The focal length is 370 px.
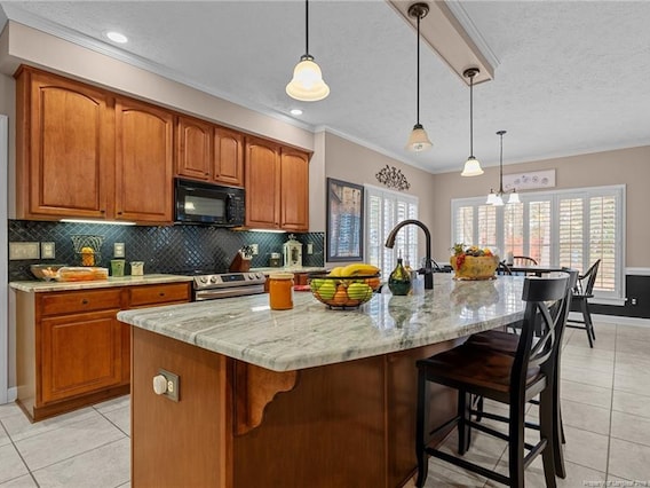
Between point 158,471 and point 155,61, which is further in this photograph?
point 155,61

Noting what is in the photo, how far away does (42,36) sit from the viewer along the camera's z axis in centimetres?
269

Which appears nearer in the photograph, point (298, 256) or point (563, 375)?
point (563, 375)

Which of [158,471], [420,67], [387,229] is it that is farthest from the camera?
[387,229]

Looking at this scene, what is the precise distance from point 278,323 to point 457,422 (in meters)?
1.35

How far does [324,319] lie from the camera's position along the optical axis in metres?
1.25

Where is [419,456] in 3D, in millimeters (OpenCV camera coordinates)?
(438, 981, 1690)

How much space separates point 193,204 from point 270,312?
2519mm

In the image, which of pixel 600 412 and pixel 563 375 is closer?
pixel 600 412

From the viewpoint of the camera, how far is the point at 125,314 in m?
1.40

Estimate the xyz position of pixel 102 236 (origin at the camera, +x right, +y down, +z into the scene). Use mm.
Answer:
(-1950, -66, 3330)

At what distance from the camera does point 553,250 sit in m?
5.80

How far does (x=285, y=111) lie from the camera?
4264 millimetres

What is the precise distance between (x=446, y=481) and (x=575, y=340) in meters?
3.56

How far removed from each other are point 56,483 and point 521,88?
14.8 ft

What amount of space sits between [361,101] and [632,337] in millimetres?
4437

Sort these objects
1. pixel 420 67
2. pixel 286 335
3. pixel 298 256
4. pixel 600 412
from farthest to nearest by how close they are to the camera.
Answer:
pixel 298 256 → pixel 420 67 → pixel 600 412 → pixel 286 335

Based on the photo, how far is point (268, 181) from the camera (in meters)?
4.30

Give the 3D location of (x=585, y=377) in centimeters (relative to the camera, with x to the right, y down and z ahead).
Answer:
(231, 118, 317)

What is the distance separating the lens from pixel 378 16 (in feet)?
8.10

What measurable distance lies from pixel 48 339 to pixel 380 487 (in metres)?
2.31

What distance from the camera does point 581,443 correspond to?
213cm

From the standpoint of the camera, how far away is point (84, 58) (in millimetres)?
2873
